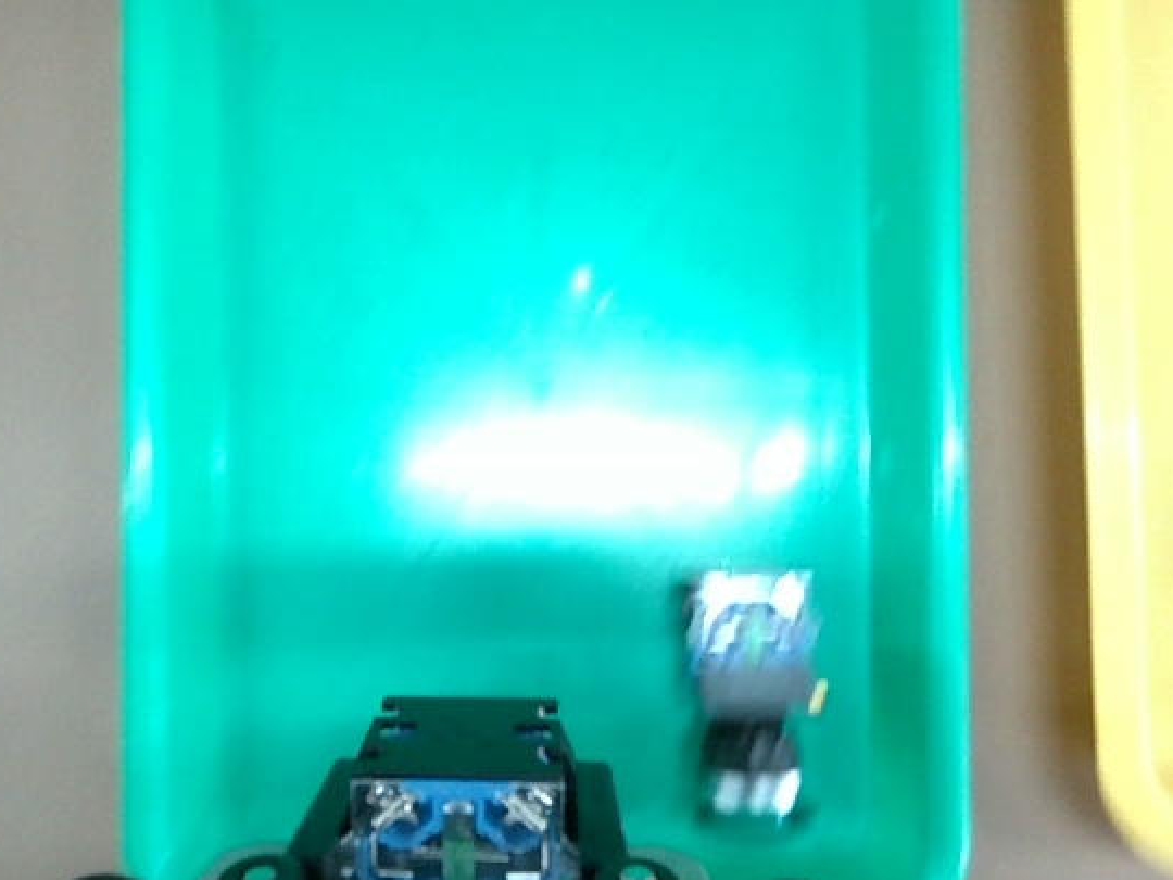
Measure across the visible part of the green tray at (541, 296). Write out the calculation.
True size ~ 25.4 cm
Edges: (127, 459), (963, 459)
Size in the image = 963 - 127 = 836 px
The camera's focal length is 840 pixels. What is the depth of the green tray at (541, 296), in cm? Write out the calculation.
Depth = focal length * true size / size in the image = 840 * 25.4 / 836 = 25.5 cm
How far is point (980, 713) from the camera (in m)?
0.272
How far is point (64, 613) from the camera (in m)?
0.279
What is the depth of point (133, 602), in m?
0.257
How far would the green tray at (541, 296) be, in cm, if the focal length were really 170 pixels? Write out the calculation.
Depth = focal length * true size / size in the image = 170 * 25.4 / 836 = 5.2 cm
